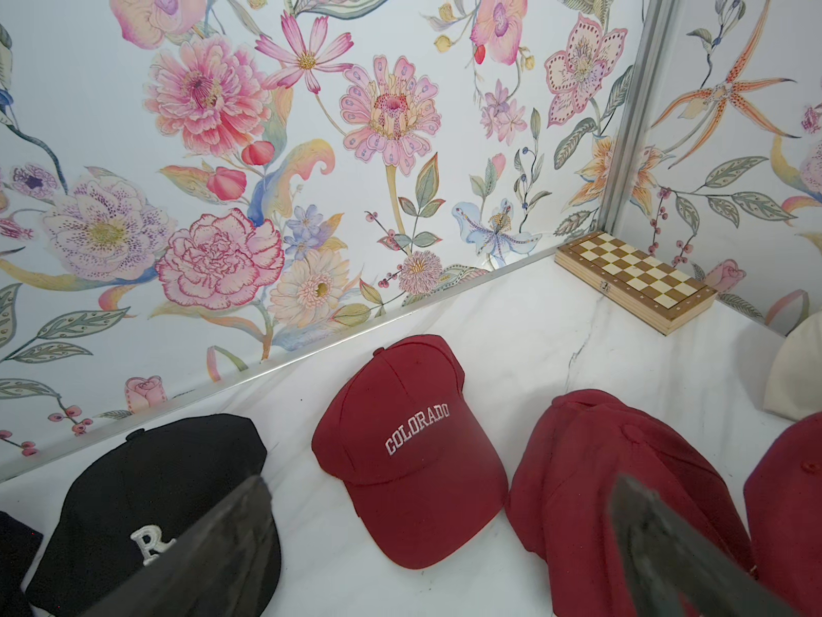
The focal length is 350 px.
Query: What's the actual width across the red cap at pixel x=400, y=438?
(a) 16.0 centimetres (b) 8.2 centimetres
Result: (a) 16.0 centimetres
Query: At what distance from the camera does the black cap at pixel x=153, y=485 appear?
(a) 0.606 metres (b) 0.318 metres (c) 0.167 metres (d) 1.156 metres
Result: (b) 0.318 metres
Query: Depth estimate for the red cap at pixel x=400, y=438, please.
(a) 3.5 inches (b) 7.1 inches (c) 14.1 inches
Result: (c) 14.1 inches
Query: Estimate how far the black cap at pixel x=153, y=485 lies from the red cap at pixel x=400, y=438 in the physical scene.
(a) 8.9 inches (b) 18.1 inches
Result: (a) 8.9 inches
